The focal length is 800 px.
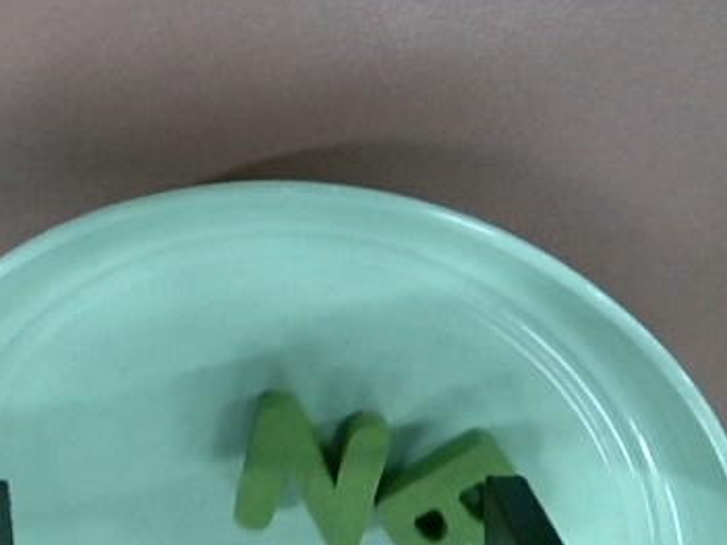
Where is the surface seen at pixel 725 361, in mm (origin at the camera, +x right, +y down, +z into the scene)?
(80, 19, 186)

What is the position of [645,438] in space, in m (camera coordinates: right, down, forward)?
(0.059, 0.034, 0.177)

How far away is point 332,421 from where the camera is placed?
184 mm

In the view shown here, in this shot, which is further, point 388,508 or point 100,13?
point 388,508

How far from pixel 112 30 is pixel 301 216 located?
2.22 inches

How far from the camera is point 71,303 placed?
17.1 cm

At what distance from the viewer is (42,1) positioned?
159mm

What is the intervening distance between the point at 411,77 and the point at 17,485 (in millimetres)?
130

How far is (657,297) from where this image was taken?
18.1 centimetres

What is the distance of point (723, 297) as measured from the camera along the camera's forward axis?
0.181m

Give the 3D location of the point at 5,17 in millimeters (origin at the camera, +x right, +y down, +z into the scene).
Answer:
(-76, -54, 160)

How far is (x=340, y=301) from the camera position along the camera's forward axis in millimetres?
174

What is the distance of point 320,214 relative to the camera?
157 mm

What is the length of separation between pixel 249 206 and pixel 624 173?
80mm

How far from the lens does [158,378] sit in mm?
180

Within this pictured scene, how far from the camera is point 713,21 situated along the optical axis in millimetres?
164

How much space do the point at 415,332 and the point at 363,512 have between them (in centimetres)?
4.2

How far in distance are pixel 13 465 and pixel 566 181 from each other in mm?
141

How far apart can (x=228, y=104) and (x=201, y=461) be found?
0.081 m
